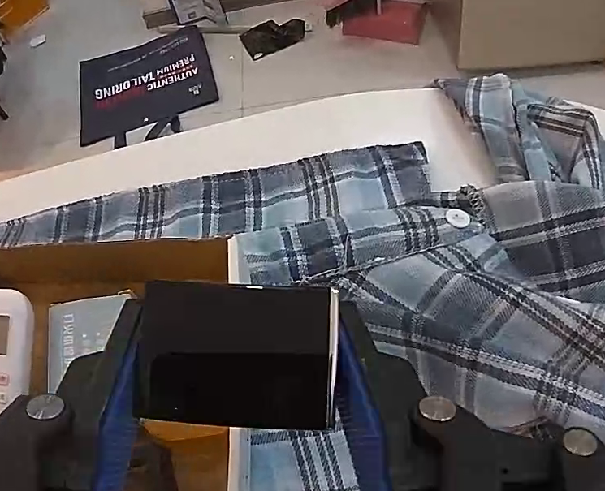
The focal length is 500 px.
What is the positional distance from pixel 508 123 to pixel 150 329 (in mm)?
230

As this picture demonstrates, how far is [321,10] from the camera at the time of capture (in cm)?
147.1

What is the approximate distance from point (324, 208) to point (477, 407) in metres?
0.127

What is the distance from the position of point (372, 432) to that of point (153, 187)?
237mm

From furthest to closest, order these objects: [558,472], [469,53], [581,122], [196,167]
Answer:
[469,53] → [196,167] → [581,122] → [558,472]

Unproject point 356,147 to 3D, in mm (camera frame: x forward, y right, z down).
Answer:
(287, 32, -57)

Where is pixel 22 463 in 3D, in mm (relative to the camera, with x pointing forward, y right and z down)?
(60, -39, 34)

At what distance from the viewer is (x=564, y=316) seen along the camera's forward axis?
0.614ft

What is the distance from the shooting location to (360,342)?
104mm

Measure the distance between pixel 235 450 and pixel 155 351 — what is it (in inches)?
3.33

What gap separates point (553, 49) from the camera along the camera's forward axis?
1184 mm

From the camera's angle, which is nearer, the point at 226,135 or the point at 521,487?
the point at 521,487

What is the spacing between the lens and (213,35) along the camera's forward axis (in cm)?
149.1

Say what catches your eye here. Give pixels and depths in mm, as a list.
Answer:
- black box (237,354): 106 mm

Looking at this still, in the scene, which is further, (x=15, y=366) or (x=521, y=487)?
(x=15, y=366)

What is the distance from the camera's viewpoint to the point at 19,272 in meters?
0.240

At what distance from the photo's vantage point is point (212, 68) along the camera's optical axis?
1412 millimetres

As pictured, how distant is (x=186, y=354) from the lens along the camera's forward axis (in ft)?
0.344
